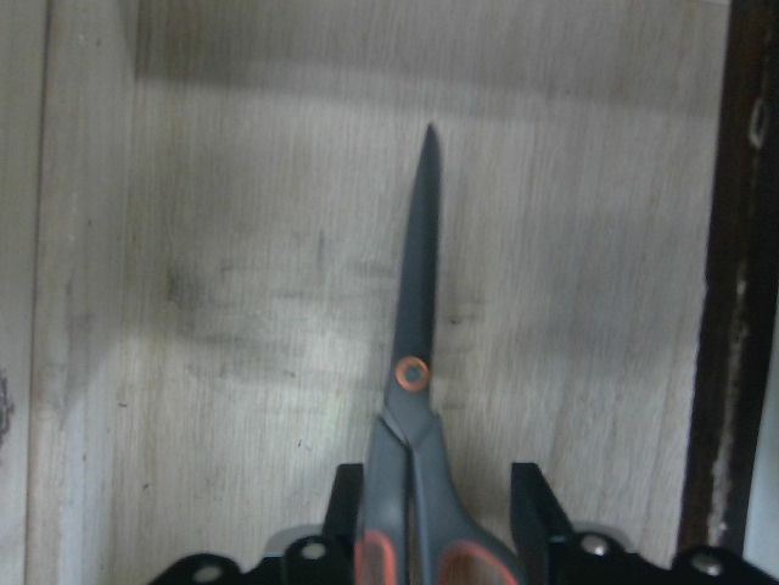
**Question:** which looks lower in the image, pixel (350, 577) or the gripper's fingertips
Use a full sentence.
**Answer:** In the image, pixel (350, 577) appears lower than the gripper's fingertips.

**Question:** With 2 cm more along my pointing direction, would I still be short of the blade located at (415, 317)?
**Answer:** yep

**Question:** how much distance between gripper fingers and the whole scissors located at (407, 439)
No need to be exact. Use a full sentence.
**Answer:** Right now, the whole scissors located at (407, 439) is 0.02 m from the gripper tips.

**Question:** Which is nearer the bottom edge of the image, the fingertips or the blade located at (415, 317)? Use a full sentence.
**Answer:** The fingertips are closer to the bottom edge than the blade located at (415, 317).

